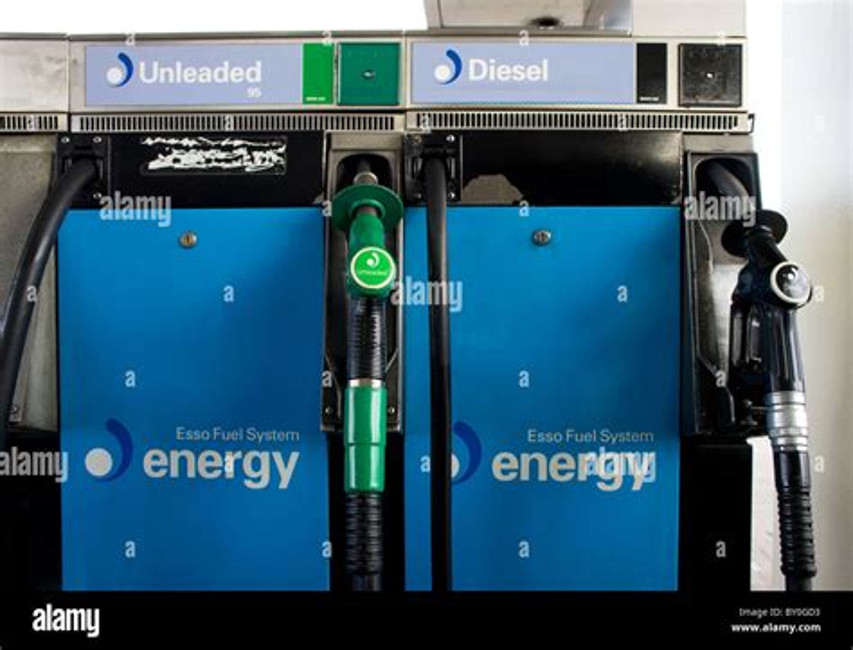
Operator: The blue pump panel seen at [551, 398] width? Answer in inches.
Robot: 15.0 in
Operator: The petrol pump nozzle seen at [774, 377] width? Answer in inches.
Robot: 3.6 in
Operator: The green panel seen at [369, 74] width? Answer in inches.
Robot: 3.3 in
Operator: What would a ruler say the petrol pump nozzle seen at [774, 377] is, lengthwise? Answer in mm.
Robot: 480 mm
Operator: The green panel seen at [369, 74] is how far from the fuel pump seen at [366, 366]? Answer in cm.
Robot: 48.2 cm
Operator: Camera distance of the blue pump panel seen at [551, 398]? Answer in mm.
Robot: 1721 mm
